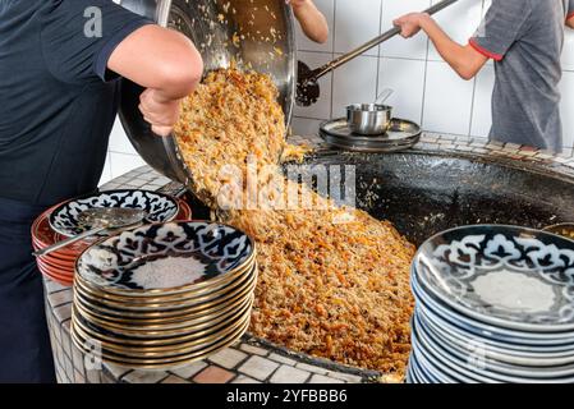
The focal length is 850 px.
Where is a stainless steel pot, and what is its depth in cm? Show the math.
Pixel: (371, 116)
Endpoints: (350, 128), (393, 91)
Apparent size = sqrt((393 - 350)^2 + (128 - 91)^2) = 57 px
Actual size ≈ 17.9 cm
Distance from the camera = focal length * actual size / apparent size = 850 * 17.9 / 57 = 266.9 cm
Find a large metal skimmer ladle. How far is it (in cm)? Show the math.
Pixel: (100, 224)
Endpoints: (32, 253), (142, 210)
Apparent size = sqrt((142 - 32)^2 + (253 - 210)^2) = 118 px
Actual size ≈ 26.3 cm
Distance from the camera = focal length * actual size / apparent size = 850 * 26.3 / 118 = 189.4 cm
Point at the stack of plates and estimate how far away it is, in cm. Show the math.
Pixel: (164, 294)
Endpoints: (72, 321), (256, 267)
Apparent size = sqrt((256 - 72)^2 + (321 - 267)^2) = 192 px
Actual size ≈ 35.4 cm
Distance from the camera = focal length * actual size / apparent size = 850 * 35.4 / 192 = 156.7 cm
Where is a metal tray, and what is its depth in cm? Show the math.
Pixel: (372, 143)
Endpoints: (321, 136), (419, 137)
Apparent size = sqrt((419 - 321)^2 + (137 - 136)^2) = 98 px
Actual size ≈ 31.1 cm
Distance from the camera = focal length * actual size / apparent size = 850 * 31.1 / 98 = 269.7 cm
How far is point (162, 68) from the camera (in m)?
1.65
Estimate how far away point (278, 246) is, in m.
2.35
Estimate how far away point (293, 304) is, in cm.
214.6
